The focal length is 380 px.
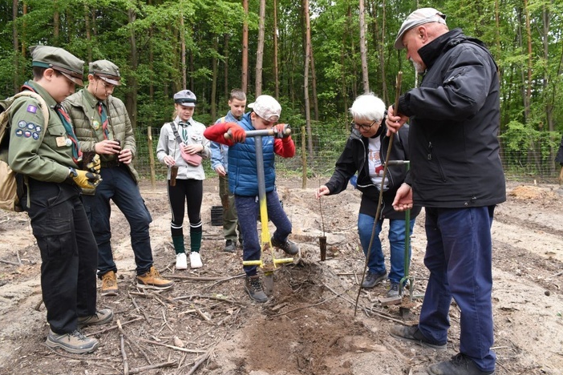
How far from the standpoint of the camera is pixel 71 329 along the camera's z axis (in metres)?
2.93

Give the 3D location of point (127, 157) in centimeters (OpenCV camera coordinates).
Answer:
(-149, -29, 370)

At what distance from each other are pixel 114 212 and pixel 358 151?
6.52 m

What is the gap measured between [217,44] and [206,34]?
1083mm

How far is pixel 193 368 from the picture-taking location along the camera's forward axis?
8.65ft

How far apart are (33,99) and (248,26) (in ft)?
47.9

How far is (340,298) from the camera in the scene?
3691 millimetres

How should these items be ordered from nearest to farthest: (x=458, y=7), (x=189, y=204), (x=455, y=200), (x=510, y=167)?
(x=455, y=200) < (x=189, y=204) < (x=510, y=167) < (x=458, y=7)

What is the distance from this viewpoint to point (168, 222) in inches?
299

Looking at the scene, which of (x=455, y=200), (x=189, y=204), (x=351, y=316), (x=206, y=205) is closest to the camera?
(x=455, y=200)

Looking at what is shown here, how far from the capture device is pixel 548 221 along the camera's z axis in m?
8.41

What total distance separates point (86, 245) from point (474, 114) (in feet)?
9.64

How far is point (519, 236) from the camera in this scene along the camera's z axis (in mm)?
7153

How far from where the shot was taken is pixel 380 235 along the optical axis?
607cm

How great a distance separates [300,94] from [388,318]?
2542cm

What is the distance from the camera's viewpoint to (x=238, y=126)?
3349 millimetres

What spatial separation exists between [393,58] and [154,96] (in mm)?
16704

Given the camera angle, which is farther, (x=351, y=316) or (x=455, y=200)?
(x=351, y=316)

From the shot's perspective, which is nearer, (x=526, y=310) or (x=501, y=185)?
(x=501, y=185)

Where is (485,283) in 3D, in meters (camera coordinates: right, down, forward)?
(1.28, 0.60, 2.39)

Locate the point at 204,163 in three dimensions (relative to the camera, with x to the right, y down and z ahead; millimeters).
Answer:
(-3181, -973, 15670)

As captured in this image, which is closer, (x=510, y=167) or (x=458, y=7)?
(x=510, y=167)

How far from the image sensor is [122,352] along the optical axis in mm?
2896
